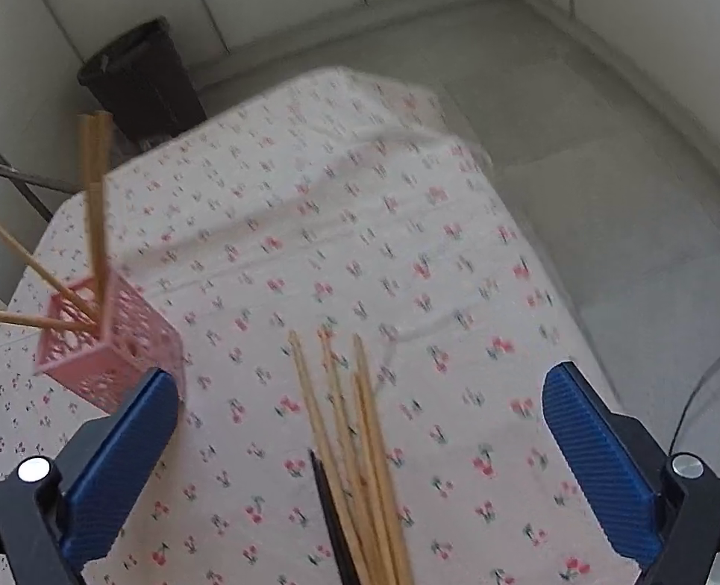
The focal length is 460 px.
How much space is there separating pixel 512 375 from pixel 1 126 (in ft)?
3.238

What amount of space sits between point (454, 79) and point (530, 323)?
0.786m

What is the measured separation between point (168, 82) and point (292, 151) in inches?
26.09

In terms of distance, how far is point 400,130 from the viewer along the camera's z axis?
439 mm

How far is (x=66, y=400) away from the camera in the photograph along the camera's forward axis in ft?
1.205

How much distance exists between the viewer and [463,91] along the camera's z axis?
0.878 meters

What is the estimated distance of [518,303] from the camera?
1.015 feet

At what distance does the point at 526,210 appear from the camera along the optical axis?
67.0 cm

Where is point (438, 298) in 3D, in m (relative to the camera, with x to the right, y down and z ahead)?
(0.056, 0.004, 0.330)

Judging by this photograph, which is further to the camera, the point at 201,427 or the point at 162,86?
the point at 162,86

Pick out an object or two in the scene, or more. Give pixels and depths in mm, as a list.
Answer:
- dark bin (142, 81): 852 mm

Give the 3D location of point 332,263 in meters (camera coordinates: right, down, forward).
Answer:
(-0.022, -0.023, 0.373)

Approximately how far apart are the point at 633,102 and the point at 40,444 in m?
1.064

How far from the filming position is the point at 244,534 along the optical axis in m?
0.268

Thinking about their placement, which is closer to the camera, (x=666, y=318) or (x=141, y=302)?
(x=141, y=302)

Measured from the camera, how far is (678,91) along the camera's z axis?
579 mm

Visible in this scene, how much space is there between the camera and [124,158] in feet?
3.122

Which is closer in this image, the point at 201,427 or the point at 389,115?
the point at 201,427
